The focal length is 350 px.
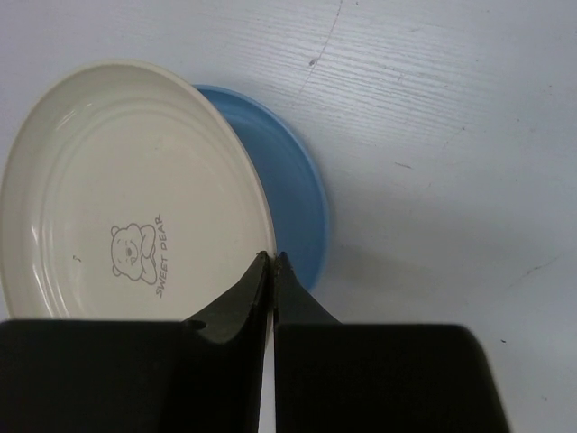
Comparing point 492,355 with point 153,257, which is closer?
point 153,257

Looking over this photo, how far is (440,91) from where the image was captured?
0.231m

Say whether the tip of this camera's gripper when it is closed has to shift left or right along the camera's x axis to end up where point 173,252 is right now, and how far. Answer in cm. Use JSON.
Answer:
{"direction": "left", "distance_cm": 5.6}

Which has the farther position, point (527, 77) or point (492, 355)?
point (492, 355)

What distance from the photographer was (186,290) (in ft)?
0.621

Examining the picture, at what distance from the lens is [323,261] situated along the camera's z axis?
0.257 meters

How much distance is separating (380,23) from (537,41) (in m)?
0.096

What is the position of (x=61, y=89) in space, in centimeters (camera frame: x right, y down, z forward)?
(-11.9, -7.0, 18.4)

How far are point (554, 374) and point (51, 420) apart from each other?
0.315 metres

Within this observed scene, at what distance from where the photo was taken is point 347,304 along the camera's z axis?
0.907 ft

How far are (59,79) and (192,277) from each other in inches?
4.86

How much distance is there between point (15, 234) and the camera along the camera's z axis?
0.722 ft

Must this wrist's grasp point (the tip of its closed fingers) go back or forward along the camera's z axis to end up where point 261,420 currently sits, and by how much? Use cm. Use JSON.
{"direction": "back", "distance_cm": 6.9}

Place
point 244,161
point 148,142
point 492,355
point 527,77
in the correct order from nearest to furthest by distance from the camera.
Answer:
point 244,161
point 148,142
point 527,77
point 492,355

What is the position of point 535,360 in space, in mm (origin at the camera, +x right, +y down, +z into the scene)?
(176, 98, 248)

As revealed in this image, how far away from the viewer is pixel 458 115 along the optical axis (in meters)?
0.231

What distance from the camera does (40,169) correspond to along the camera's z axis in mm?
212

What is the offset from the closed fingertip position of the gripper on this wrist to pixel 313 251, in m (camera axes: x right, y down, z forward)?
(0.024, 0.005, 0.111)

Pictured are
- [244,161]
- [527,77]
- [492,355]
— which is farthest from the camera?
[492,355]

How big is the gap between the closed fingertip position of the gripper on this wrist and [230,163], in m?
0.052

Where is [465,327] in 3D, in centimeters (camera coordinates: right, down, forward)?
(12.9, 7.7, 25.6)

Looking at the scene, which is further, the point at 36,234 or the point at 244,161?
the point at 36,234

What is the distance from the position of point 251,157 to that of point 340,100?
7.6cm

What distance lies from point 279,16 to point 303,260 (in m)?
0.176

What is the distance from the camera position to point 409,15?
0.227m

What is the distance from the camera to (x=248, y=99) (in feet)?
0.801

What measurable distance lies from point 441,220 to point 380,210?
4.2cm
